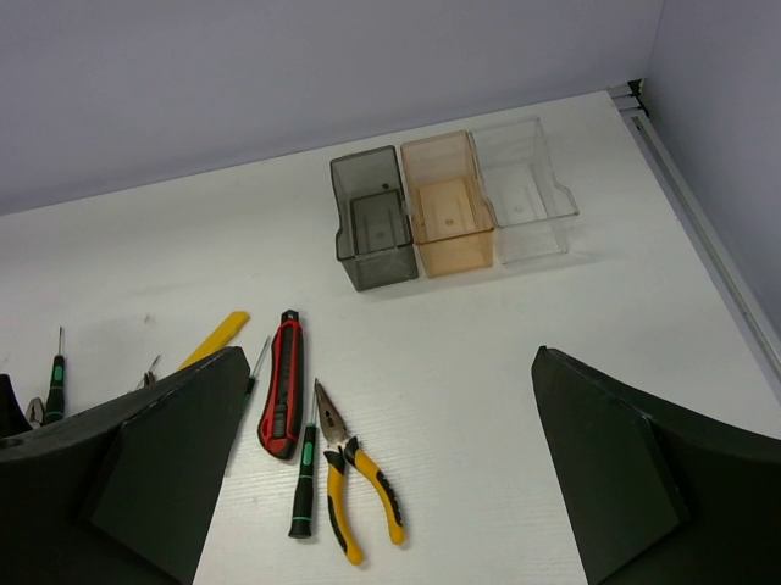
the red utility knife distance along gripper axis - 12.6 cm
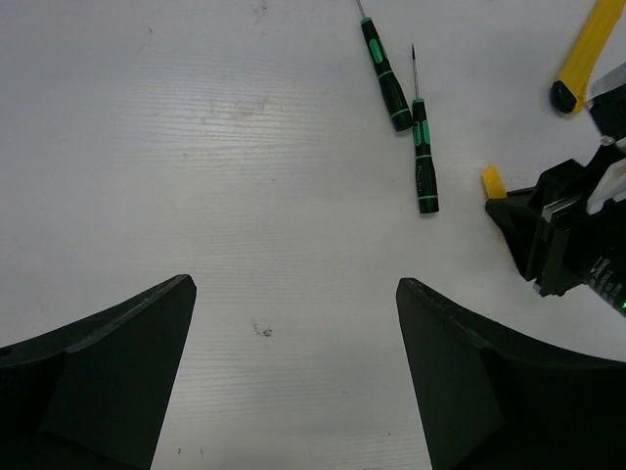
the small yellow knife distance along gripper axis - 22.6 cm
